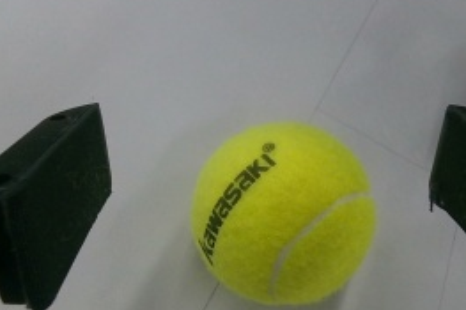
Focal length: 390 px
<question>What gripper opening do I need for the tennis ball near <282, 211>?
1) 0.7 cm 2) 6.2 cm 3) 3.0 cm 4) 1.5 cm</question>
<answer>2</answer>
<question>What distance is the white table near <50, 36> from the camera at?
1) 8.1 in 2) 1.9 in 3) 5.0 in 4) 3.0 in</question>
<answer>1</answer>
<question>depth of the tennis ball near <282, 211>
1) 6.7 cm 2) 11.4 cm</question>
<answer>2</answer>
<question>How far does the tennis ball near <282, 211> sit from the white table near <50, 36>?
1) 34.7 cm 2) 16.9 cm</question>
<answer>2</answer>
